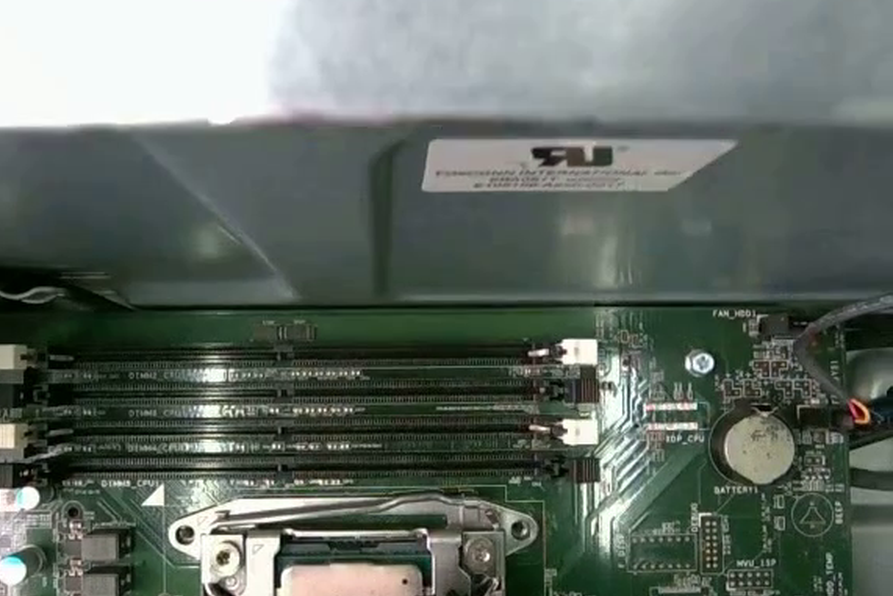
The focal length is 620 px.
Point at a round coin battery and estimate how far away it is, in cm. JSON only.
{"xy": [754, 446], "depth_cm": 17.0}
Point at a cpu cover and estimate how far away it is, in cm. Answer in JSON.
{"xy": [258, 590], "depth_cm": 16.7}
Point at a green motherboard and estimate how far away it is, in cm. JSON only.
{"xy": [674, 573], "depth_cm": 17.5}
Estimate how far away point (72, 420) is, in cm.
17.0
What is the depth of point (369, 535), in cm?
17.0
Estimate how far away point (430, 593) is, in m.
0.16
